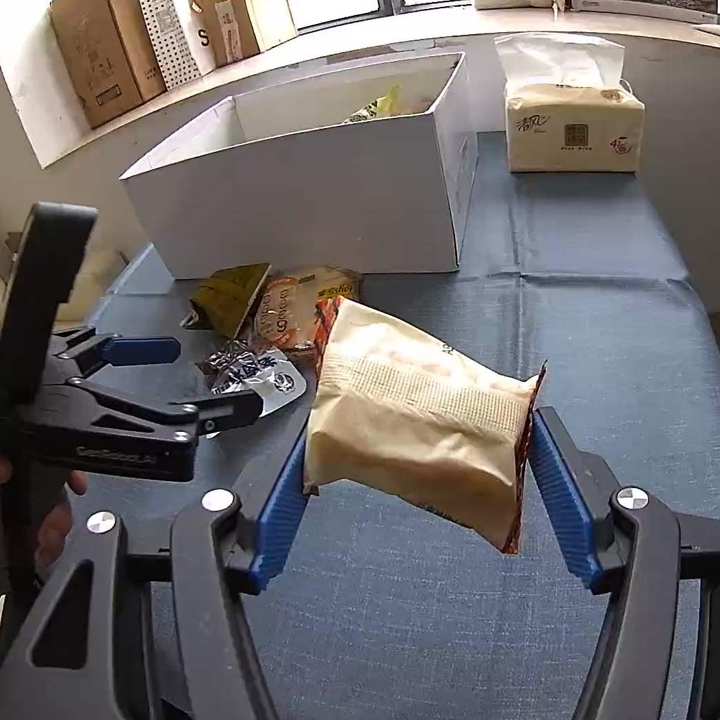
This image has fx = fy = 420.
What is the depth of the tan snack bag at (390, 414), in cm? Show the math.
Actual size ≈ 5.9 cm
Opposite edges: (317, 392), (526, 456)
Apparent size = √((526 - 317)² + (456 - 392)²) = 219 px
Depth = focal length · actual size / apparent size = 420 · 5.9 / 219 = 11.3 cm
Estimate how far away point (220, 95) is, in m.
0.509
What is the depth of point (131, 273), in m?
0.407
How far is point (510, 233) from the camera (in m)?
0.330
